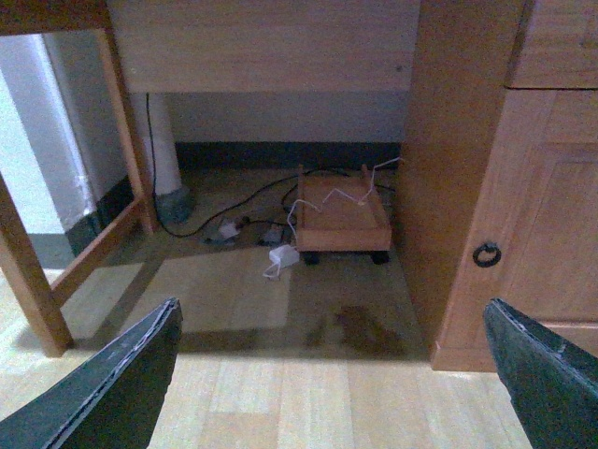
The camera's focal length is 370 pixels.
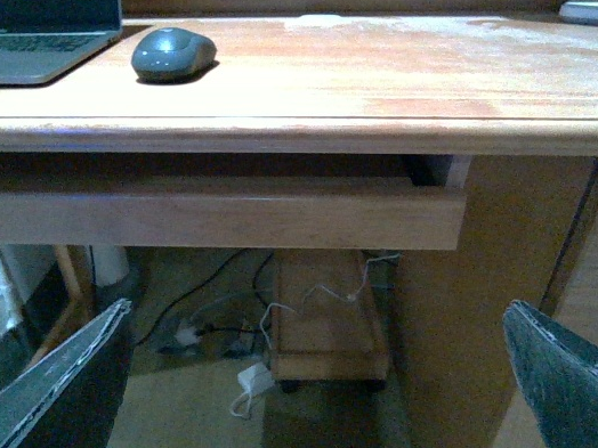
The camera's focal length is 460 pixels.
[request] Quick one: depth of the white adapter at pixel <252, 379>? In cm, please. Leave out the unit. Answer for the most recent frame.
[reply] 109
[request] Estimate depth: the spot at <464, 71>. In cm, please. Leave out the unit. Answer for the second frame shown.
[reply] 42
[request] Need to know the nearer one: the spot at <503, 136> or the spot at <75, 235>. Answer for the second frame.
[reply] spot at <503, 136>
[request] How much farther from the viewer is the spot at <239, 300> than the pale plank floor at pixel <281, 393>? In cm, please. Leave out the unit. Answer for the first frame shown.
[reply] 21
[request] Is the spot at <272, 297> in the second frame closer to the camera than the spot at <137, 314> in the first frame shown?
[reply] no
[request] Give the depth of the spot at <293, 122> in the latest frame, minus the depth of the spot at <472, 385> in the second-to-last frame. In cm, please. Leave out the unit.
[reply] -39
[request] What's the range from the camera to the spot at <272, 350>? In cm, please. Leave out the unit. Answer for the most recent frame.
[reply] 107
